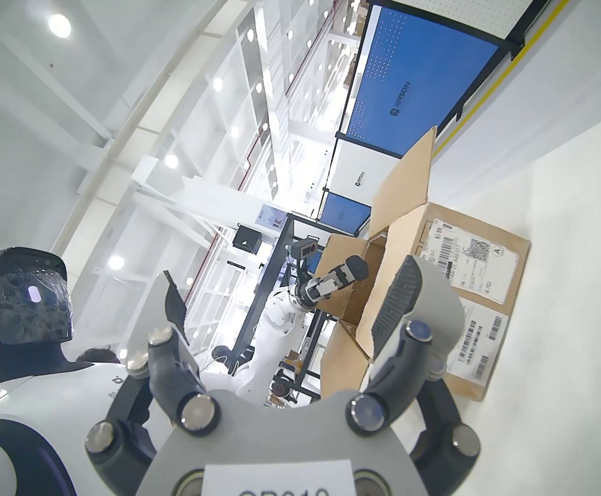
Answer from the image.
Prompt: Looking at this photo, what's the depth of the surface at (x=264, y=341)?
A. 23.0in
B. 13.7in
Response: A. 23.0in

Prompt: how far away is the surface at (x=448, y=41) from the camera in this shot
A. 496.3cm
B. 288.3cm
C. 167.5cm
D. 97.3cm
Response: C. 167.5cm

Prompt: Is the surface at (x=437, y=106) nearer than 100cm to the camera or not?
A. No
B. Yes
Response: A. No

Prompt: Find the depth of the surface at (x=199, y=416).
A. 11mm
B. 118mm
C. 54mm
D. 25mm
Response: C. 54mm

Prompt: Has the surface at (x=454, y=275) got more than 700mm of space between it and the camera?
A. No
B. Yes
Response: A. No

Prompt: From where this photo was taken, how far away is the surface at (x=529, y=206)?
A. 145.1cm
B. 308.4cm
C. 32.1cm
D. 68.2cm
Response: C. 32.1cm

